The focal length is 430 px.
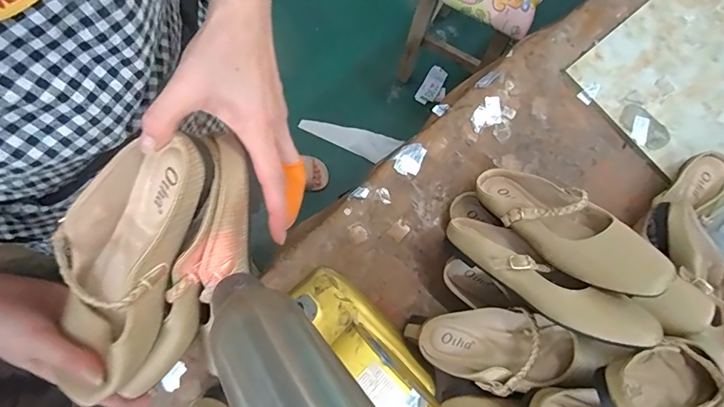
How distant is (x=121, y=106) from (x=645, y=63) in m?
0.675

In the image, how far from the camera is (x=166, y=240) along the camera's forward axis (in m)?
0.290

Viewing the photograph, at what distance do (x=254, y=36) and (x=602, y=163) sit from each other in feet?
1.685

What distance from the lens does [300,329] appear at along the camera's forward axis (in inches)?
8.81

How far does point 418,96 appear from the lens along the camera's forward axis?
4.540ft

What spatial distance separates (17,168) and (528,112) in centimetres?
58.1

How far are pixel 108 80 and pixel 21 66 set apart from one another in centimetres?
4.4

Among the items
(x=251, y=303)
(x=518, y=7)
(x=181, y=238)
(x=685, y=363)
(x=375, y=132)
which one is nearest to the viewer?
(x=251, y=303)

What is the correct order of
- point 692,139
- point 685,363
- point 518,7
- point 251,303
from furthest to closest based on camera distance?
point 518,7, point 692,139, point 685,363, point 251,303

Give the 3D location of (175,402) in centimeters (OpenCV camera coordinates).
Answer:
(-23.9, 25.4, 54.4)

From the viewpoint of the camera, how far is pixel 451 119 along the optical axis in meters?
0.606

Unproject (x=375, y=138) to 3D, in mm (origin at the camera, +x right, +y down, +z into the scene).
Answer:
(44, -205, 1347)

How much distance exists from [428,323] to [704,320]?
0.293 meters

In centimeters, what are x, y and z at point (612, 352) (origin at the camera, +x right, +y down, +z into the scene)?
(25.4, 15.1, 43.2)

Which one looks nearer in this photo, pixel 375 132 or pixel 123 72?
pixel 123 72

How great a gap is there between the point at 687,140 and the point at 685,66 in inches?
4.66

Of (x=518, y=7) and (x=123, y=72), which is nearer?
(x=123, y=72)

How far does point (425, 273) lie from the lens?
1.911ft

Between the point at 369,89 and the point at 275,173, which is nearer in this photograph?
the point at 275,173

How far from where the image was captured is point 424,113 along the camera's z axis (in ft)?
4.438

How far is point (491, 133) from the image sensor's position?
60.2 cm

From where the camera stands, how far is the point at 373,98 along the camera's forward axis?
1414 millimetres

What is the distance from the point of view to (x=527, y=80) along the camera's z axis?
0.621 meters
